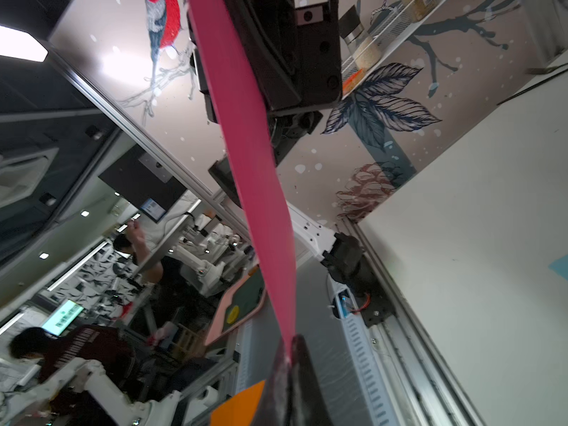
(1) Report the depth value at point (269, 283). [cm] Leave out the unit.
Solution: 8.4
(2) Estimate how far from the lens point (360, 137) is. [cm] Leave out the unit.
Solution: 75.7
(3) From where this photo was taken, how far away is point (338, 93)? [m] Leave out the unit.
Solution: 0.149
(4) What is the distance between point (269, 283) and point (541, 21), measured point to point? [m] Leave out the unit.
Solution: 1.021
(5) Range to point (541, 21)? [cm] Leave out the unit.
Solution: 62.7
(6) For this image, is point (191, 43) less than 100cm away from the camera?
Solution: Yes
